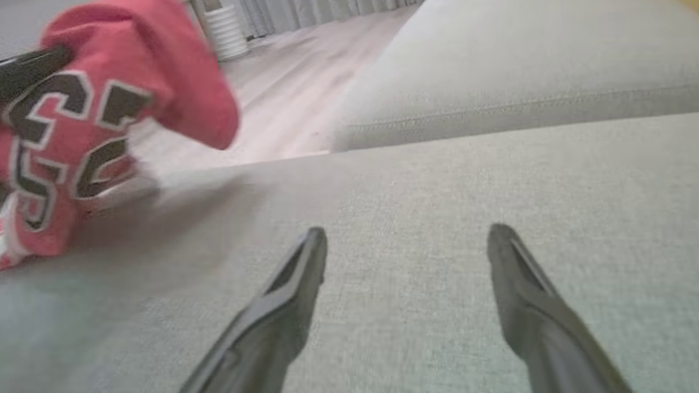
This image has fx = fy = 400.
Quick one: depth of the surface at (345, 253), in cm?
Roughly 23.1 cm.
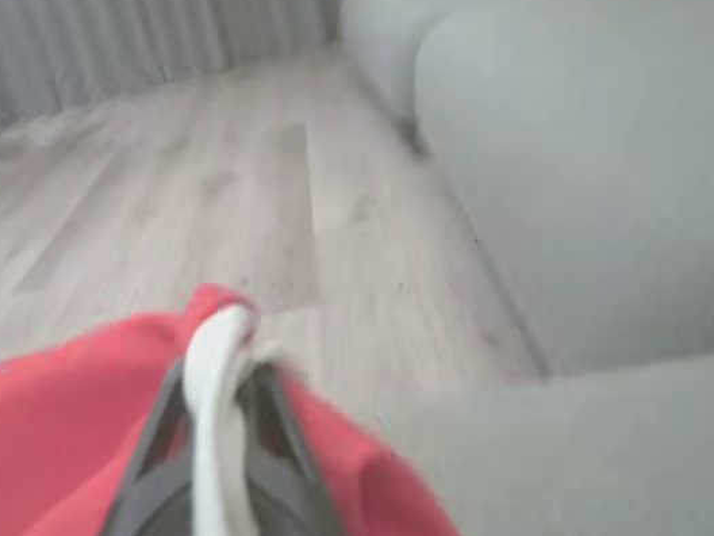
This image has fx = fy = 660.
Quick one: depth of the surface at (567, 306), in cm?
Roughly 66.0 cm.
